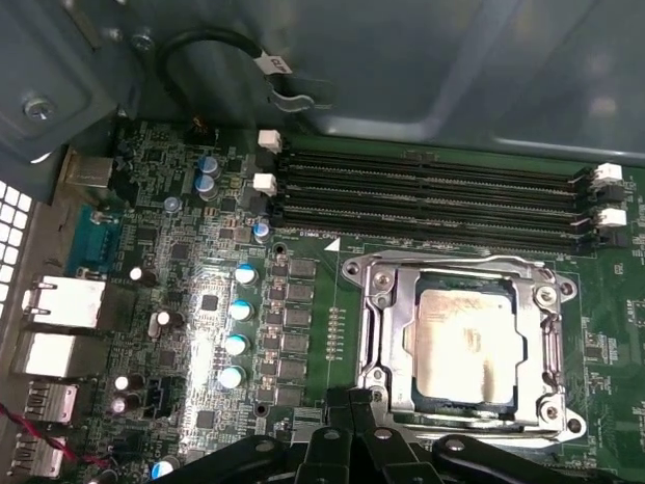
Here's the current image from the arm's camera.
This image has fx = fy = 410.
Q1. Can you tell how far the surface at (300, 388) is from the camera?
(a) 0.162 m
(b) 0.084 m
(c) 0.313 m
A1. a

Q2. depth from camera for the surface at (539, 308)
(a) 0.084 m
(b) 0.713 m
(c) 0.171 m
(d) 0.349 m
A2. c

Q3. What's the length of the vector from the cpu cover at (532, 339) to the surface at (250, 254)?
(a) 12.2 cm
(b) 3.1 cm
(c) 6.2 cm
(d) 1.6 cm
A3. a

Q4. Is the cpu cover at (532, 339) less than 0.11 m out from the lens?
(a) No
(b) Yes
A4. a

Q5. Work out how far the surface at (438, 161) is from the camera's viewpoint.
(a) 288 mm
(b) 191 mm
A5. b

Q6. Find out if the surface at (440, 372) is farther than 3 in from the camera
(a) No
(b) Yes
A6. b

